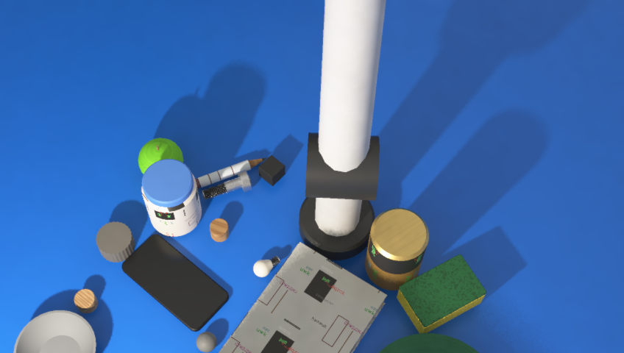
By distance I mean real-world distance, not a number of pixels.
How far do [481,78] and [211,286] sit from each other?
527mm

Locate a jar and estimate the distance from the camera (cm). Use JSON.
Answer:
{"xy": [171, 197], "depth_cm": 115.4}

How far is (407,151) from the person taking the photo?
4.307 ft

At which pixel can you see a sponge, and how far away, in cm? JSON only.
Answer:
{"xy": [441, 294], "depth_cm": 116.5}

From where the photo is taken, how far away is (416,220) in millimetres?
1137

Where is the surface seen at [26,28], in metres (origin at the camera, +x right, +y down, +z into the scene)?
(-0.450, -0.233, 1.407)

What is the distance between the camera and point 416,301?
3.806ft

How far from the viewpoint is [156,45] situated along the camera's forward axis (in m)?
1.40

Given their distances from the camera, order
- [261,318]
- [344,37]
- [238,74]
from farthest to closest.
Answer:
[238,74]
[261,318]
[344,37]

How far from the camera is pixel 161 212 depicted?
116.9cm

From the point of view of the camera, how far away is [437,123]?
1336mm

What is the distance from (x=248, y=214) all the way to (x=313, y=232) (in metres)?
0.11

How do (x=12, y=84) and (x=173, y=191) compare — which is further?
(x=12, y=84)

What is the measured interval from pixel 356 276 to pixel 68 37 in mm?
594

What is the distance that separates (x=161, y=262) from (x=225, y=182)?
145 mm

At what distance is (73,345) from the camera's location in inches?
45.67

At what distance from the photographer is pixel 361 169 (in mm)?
1059

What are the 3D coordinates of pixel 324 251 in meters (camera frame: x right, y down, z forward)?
(0.016, 0.101, 1.204)

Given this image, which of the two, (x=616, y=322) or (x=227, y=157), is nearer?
(x=616, y=322)
